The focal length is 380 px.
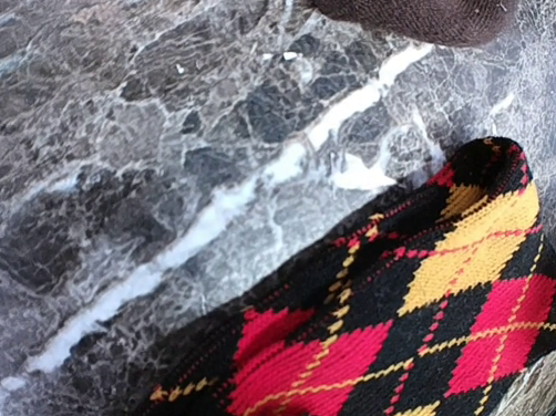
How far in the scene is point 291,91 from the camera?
0.276 ft

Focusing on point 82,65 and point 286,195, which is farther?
point 286,195

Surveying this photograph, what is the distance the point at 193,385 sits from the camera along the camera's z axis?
0.076 metres

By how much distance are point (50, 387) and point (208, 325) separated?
0.042 m

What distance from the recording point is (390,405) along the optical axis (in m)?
0.093

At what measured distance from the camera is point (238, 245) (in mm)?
84

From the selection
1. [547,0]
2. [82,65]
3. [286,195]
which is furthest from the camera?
[547,0]

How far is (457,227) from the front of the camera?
0.294 ft

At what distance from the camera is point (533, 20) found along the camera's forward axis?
4.70 inches

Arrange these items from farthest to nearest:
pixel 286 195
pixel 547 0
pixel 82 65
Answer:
pixel 547 0 > pixel 286 195 > pixel 82 65

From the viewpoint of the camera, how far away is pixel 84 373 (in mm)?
73

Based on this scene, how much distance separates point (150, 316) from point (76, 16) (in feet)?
0.218

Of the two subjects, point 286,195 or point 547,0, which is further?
point 547,0

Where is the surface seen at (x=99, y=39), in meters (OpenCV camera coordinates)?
(-0.036, -0.035, 0.066)

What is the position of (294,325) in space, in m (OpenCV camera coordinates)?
(0.004, 0.027, 0.084)

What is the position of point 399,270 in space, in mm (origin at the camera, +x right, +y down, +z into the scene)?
(29, 15, 88)

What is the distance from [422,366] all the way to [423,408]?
0.014m

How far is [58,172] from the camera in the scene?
0.067 meters

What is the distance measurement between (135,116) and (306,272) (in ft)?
0.167

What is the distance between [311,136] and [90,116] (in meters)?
0.049

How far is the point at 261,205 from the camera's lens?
85 mm

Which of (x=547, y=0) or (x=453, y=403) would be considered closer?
(x=453, y=403)
